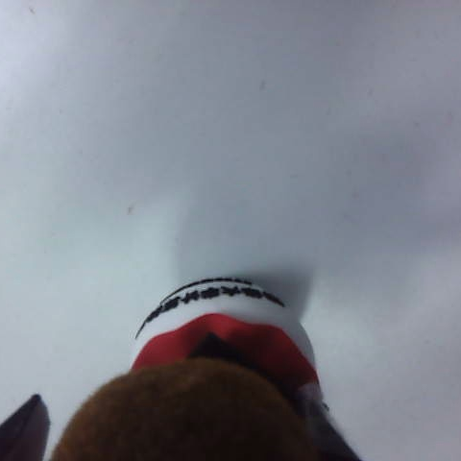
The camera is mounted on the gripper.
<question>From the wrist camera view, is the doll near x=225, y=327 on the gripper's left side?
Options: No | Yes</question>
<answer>No</answer>
